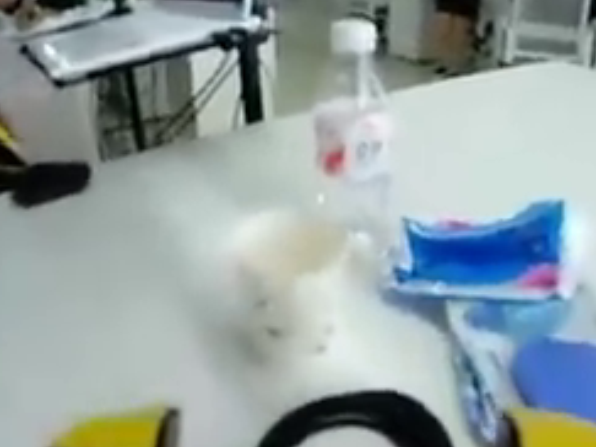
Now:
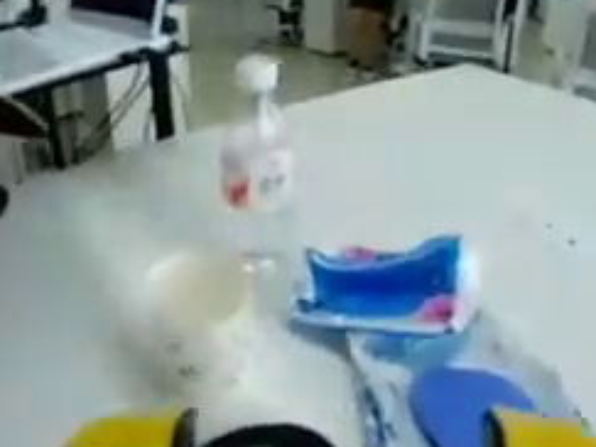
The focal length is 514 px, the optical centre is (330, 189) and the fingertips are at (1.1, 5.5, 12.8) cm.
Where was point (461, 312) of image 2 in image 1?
[566, 280]
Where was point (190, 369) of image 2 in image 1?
[279, 328]
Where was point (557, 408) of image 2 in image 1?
out of view
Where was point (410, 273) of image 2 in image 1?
[511, 241]
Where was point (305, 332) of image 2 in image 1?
[401, 302]
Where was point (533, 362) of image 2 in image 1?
out of view
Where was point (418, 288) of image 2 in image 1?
[519, 256]
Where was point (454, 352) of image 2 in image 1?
[557, 324]
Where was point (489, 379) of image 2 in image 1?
[592, 352]
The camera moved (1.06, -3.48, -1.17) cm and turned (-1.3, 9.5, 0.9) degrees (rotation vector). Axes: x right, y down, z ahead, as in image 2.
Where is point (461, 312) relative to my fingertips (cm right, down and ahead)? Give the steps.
Match in image 1: (566, 280)
Lens distortion: large, but it mostly cancels out here
Corrected for the turn = (566, 280) rotated by (1.3, -9.5, -0.9) degrees = (470, 260)
Parallax in y = 260 - 312 = -52 px
Pixels from centre = 260 - 189 = 71 px
Depth = (focal length * move down - pixels from centre * move ahead) / parallax = (514 * (-3.48) - 71 * (-1.17)) / (-52) = (-1788.72 - (-83.07)) / (-52) = -1705.65 / (-52) = 32.8 cm
Right of the camera: about 8.8 cm
Down from the camera: about 8.2 cm
Offset = (right, down, depth) - fingertips = (8.8, 8.2, 32.8) - (1.1, 5.5, 12.8) = (7.7, 2.7, 20.0) cm
If I closed now, would that point be between the fingertips? no
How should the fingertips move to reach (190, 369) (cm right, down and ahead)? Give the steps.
Match in image 1: (279, 328)
Lens distortion: too large to triangulate
Estimated depth: about 28.1 cm
Right of the camera: about -8.2 cm
Down from the camera: about 10.6 cm
Offset = (right, down, depth) - fingertips = (-8.2, 10.6, 28.1) - (1.1, 5.5, 12.8) = (-9.3, 5.1, 15.3) cm
If I closed now, would that point be between the fingertips? no
